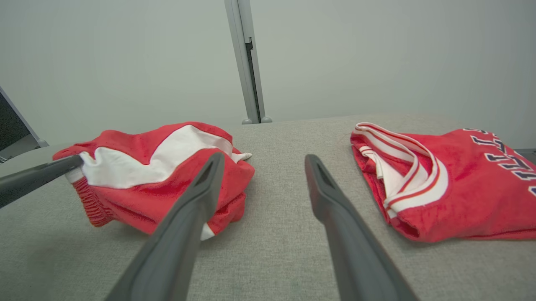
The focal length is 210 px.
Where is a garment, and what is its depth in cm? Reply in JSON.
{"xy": [136, 174], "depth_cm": 18.0}
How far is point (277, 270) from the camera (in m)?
0.176
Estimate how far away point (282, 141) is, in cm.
35.1
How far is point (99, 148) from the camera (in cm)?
17.3
